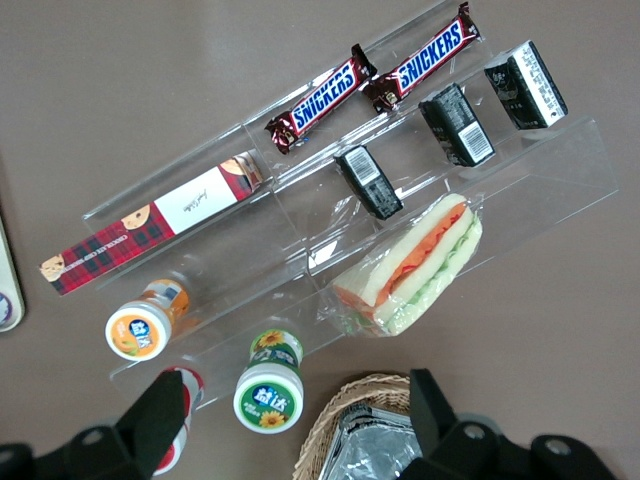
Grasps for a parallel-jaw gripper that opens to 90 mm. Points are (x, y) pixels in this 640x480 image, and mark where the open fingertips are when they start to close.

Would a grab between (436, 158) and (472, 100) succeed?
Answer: Yes

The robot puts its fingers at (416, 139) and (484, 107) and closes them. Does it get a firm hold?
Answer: Yes

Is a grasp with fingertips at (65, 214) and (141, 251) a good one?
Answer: No

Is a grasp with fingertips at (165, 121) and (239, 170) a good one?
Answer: No

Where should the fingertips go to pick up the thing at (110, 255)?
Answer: [[139, 199], [171, 247]]

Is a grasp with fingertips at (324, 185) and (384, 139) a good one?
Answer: Yes

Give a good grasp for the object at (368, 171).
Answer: [[336, 180], [379, 155]]

